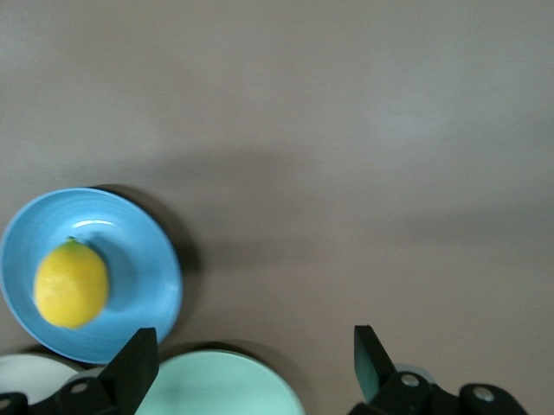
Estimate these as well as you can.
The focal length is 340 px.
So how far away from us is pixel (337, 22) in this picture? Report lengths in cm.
31.7 centimetres.

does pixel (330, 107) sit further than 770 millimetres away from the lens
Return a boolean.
False

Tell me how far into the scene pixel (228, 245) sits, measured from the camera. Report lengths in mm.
364 millimetres.

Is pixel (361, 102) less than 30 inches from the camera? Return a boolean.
True

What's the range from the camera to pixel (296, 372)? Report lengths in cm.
38.8 centimetres.

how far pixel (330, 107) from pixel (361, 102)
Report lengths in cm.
3.1 centimetres.

